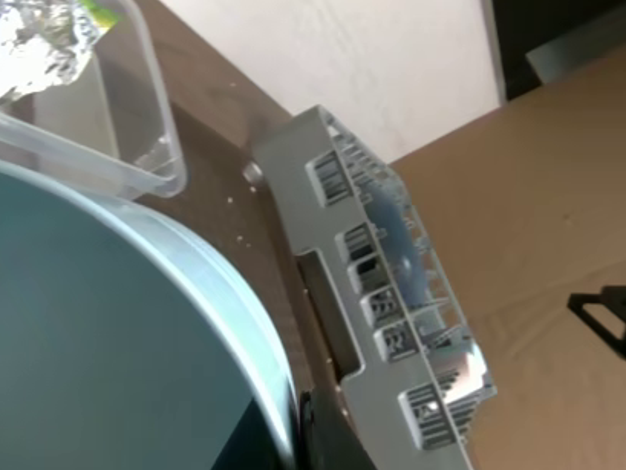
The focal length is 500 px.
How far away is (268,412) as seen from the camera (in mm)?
73

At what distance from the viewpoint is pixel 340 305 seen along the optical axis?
56.9 cm

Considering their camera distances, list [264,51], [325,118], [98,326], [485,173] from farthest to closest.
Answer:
[485,173] > [264,51] > [325,118] > [98,326]

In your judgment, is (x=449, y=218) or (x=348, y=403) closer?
(x=348, y=403)

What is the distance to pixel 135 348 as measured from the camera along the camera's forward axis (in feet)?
0.390

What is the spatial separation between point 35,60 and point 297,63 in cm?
58.2

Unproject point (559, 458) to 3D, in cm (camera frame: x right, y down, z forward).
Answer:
(48.4, 44.0, 99.0)

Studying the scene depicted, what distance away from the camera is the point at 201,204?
445 mm

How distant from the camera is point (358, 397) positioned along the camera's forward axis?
0.549 m

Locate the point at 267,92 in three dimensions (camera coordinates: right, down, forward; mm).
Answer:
(-75, -230, 803)

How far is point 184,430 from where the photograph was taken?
12.1cm

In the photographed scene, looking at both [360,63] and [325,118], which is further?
[360,63]

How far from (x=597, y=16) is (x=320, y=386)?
917 millimetres

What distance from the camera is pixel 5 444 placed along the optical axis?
12.3 centimetres

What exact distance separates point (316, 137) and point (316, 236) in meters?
0.121

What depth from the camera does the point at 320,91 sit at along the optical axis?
85.3 cm

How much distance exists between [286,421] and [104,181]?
0.161 meters

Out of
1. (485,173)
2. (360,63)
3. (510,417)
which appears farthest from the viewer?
(485,173)

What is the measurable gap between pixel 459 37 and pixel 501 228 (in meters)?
0.431

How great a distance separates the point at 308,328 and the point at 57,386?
1.392ft

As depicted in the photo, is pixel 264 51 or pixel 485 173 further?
pixel 485 173

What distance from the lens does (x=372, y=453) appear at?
537 millimetres

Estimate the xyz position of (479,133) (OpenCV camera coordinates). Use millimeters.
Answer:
(375, -228, 1137)
